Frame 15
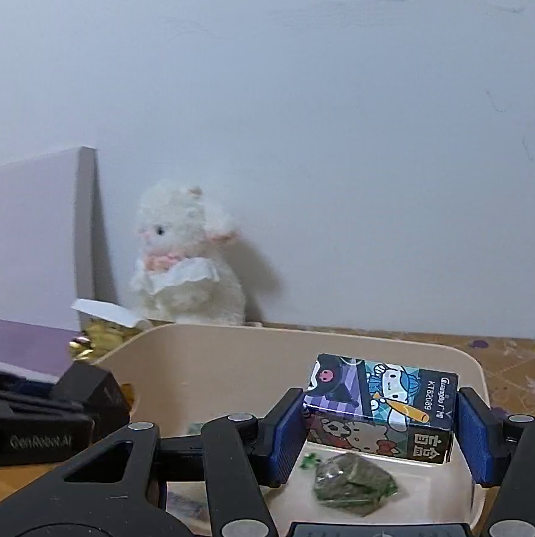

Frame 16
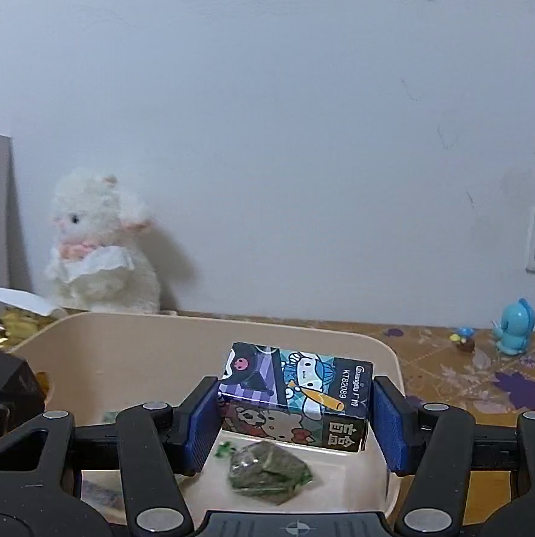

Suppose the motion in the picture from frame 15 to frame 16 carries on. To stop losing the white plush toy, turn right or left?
Left.
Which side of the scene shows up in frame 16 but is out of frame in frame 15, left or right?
Right.
